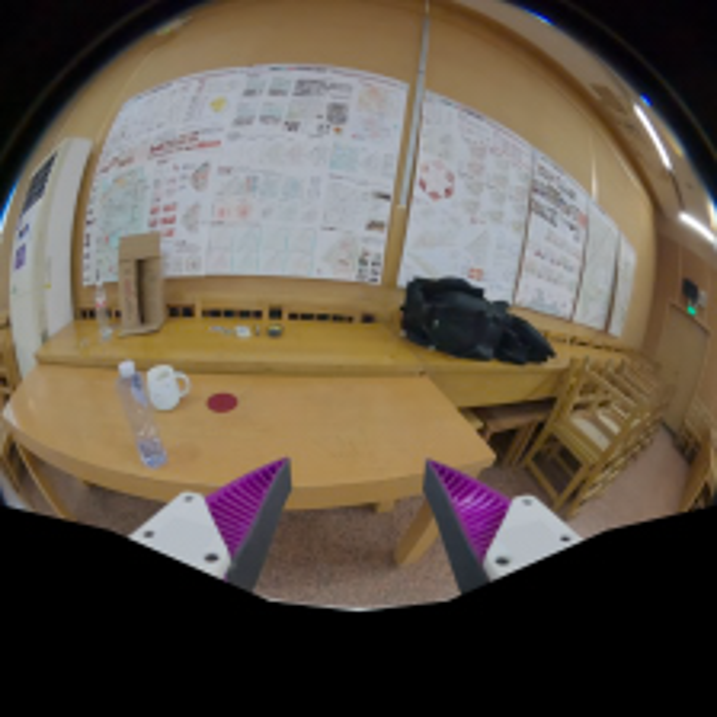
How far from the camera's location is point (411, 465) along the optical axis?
0.602m

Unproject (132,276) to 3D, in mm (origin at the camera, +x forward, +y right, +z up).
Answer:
(827, -935, 334)

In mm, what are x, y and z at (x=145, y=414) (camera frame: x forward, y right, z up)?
(397, -396, -106)

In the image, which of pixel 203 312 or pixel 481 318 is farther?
pixel 203 312

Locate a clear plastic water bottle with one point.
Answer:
[145, 411]

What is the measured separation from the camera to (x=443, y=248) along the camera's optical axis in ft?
4.399

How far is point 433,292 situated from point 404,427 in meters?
0.642

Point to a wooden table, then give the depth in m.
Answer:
(321, 417), 0.721 m

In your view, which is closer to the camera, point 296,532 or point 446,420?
point 446,420

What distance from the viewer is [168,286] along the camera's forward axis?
3.527ft

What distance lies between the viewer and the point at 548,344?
1191 millimetres

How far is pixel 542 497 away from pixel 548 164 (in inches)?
88.28

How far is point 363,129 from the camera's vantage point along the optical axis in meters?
0.978

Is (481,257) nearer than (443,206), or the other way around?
(443,206)

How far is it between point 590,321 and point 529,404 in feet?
4.542

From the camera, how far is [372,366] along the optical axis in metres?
0.964

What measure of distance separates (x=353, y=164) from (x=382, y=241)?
405mm

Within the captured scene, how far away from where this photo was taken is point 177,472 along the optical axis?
450 millimetres

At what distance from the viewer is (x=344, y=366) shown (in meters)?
0.935
